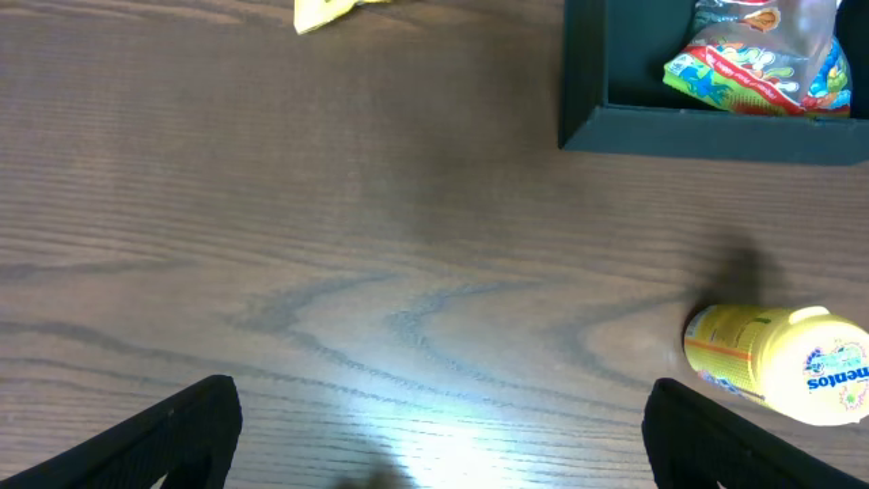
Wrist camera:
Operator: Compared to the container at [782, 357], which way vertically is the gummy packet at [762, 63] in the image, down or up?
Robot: up
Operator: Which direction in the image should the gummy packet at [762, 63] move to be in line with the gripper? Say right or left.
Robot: left
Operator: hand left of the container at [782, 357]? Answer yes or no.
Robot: yes
